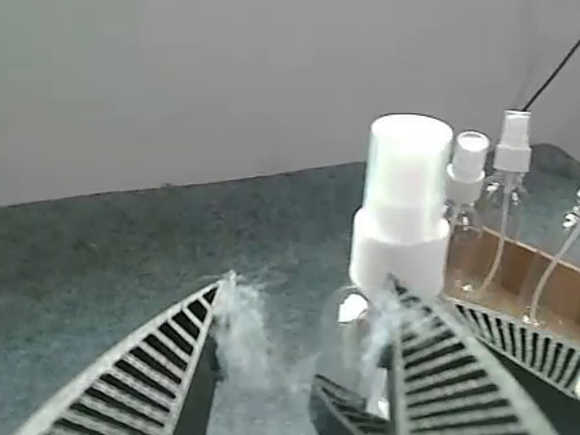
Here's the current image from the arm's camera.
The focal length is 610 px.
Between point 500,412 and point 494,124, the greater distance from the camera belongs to point 494,124.
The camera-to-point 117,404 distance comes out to 9.7 centimeters.
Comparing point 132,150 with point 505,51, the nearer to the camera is point 132,150.
